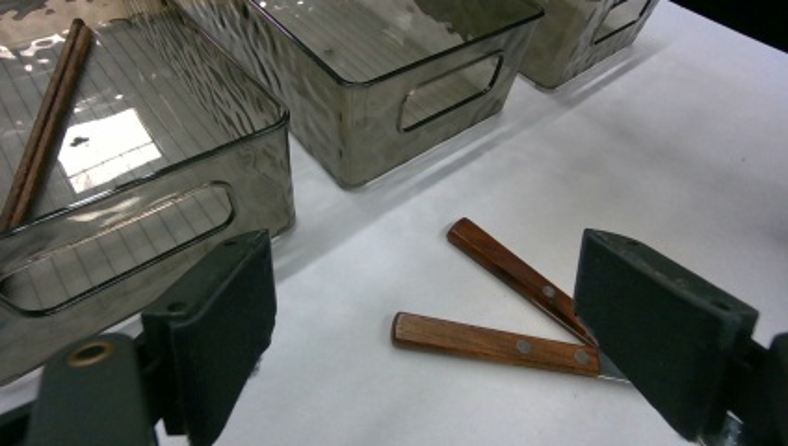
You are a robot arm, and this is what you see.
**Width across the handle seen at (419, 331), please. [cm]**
1.4

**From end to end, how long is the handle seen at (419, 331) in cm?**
9.6

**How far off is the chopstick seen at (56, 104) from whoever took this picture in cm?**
25.0

